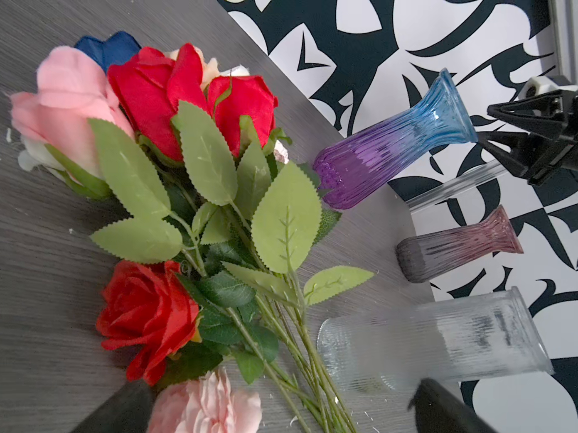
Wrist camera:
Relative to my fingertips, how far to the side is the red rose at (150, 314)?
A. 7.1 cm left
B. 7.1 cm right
A
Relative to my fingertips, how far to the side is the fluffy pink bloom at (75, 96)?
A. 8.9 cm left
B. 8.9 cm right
A
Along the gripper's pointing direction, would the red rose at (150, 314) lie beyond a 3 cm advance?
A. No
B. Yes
B
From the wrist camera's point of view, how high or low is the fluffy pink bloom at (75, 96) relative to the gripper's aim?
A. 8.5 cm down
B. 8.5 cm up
B
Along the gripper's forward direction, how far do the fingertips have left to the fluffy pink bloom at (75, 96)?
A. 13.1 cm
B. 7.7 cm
B
